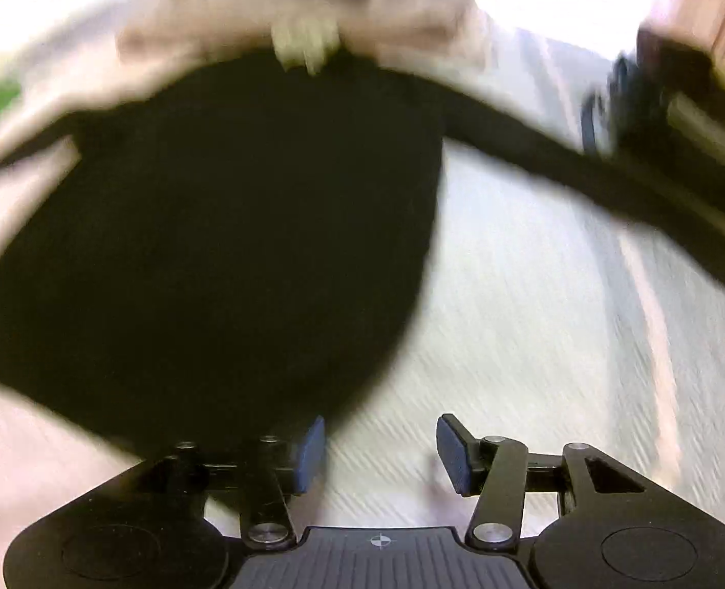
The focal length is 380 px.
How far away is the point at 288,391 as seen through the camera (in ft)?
0.628

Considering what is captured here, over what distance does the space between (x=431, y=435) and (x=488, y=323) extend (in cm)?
8.1

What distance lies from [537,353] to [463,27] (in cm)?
53.1

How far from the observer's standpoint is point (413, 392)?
19.7cm

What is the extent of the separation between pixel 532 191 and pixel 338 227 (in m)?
0.183

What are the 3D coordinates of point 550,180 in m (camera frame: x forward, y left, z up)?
(0.322, -0.178, 0.113)

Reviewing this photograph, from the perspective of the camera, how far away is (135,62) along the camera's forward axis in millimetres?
448

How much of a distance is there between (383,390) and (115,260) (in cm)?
20.0

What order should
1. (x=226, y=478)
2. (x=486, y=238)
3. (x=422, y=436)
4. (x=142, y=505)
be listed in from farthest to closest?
(x=486, y=238) → (x=422, y=436) → (x=226, y=478) → (x=142, y=505)

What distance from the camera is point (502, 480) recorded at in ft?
0.233

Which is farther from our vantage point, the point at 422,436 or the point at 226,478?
the point at 422,436

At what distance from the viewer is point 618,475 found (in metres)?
0.067

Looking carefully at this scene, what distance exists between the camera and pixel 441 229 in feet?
0.869

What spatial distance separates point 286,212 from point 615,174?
34.8 centimetres

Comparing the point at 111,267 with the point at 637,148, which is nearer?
the point at 111,267

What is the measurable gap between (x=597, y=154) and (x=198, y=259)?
0.421 meters

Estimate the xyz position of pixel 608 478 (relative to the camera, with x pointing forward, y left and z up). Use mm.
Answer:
(69, -59, -43)

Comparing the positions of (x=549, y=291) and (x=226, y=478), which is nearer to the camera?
(x=226, y=478)

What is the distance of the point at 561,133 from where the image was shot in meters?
0.394

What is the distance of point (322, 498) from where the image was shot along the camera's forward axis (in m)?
0.161

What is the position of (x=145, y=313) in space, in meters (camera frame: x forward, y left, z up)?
(0.205, 0.133, -0.009)

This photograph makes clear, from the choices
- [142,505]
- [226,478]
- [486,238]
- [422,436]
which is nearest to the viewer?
[142,505]

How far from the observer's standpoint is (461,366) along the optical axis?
20.8 centimetres
